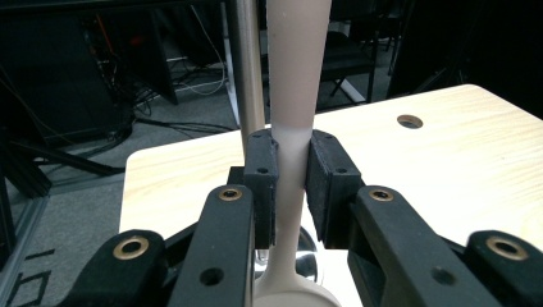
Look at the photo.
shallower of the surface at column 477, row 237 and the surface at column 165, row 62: the surface at column 477, row 237
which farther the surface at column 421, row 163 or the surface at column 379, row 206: the surface at column 421, row 163
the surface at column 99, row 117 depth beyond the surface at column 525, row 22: 0.36 m
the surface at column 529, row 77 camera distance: 1.10 m
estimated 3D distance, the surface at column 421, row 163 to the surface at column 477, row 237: 0.47 m
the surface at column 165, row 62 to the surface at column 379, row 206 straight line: 1.62 m
